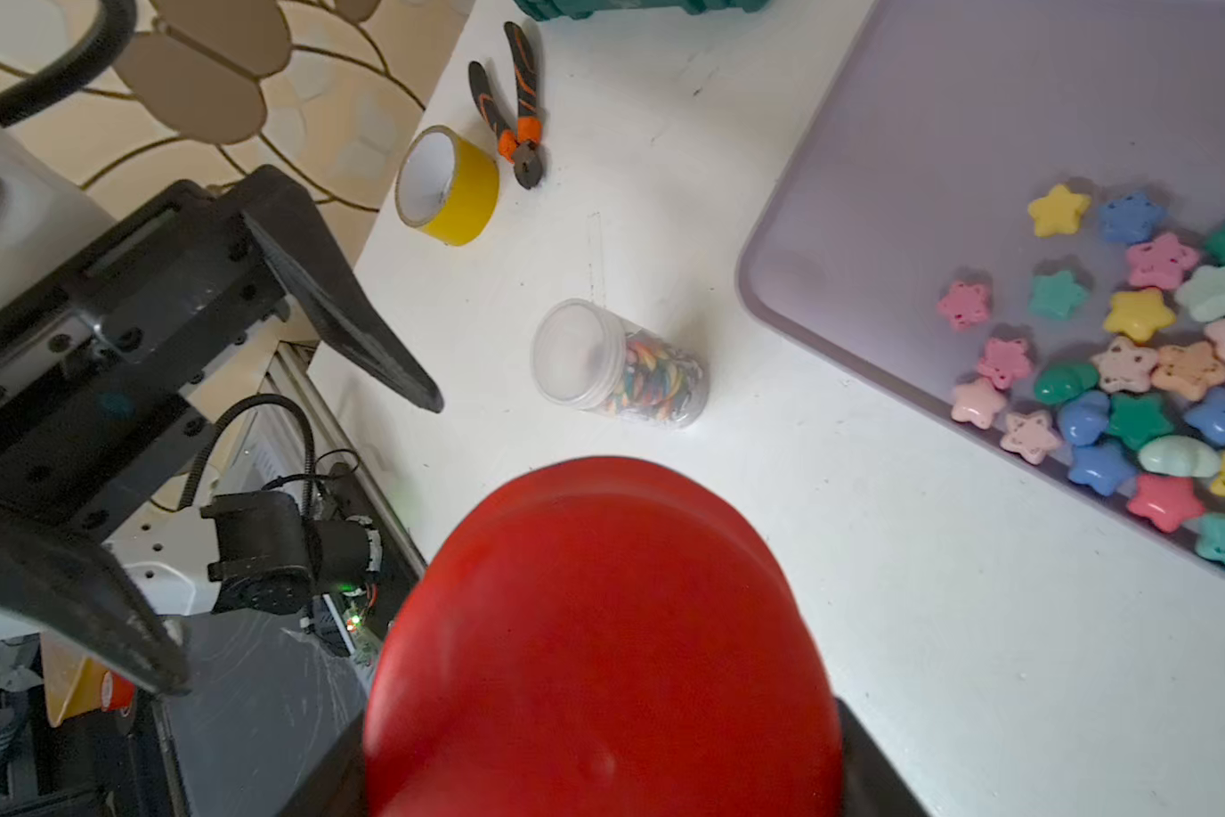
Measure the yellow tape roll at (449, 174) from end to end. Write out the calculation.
Physical size ≈ 8.2 cm
Opposite edges: (425, 231), (468, 144)
Size in pixels = √((468 - 425)² + (231 - 144)²) = 97 px
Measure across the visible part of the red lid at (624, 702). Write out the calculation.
Physical size ≈ 6.7 cm
Opposite edges: (370, 702), (832, 702)
Size in pixels = 832 - 370 = 462 px
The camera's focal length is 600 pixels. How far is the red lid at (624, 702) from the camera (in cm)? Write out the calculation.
Distance from the camera = focal length · physical size / size in pixels = 600 · 6.7 / 462 = 8.7 cm
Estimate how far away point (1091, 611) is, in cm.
27.1
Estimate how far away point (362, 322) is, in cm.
21.0
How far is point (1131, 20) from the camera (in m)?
0.29
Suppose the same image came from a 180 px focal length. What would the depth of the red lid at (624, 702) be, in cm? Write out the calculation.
Distance from the camera = focal length · physical size / size in pixels = 180 · 6.7 / 462 = 2.6 cm
